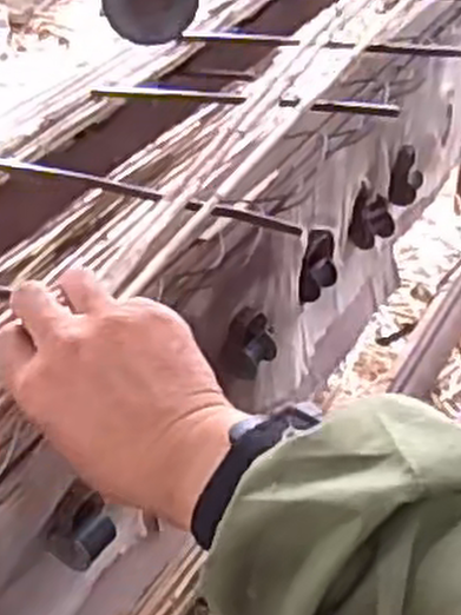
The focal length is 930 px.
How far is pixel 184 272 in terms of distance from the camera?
2.950 ft

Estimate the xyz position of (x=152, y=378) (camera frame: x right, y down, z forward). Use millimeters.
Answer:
(-33, 30, 386)

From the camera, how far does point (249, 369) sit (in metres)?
1.037

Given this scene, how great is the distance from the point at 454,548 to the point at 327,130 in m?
0.838

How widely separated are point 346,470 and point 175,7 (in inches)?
10.08

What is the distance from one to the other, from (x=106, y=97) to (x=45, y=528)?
1.290ft

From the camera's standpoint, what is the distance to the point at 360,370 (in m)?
1.916

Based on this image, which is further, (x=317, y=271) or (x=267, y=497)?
(x=317, y=271)

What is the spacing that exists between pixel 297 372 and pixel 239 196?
0.291 meters

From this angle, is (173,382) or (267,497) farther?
(173,382)

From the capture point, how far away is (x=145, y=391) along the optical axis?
0.383 metres

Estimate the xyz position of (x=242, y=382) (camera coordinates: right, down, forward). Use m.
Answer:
(0.012, 0.083, 1.041)

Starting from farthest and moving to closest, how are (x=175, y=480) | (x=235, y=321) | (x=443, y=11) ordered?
(x=443, y=11)
(x=235, y=321)
(x=175, y=480)

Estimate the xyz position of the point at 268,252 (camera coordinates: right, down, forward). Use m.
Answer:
(0.041, -0.060, 1.032)

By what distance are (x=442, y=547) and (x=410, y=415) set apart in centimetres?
4.7

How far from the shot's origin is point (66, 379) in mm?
386

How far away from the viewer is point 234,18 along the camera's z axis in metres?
1.033

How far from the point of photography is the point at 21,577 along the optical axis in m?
0.807

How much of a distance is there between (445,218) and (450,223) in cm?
2.0

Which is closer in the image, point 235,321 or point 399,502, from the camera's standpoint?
point 399,502

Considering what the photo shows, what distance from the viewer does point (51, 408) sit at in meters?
0.388

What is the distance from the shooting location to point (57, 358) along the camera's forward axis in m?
0.389

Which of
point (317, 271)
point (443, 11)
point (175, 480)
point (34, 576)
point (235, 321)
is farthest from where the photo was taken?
point (443, 11)
